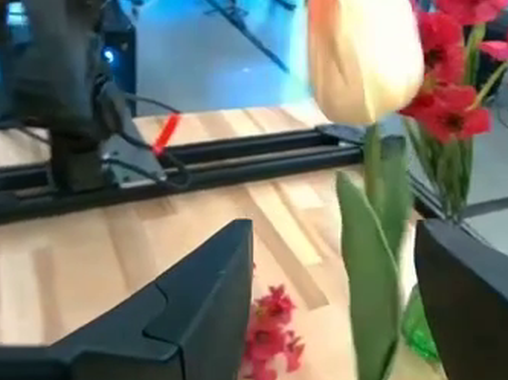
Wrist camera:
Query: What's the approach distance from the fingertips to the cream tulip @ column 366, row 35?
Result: 3.1 centimetres
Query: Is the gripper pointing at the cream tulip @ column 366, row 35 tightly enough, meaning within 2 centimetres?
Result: no
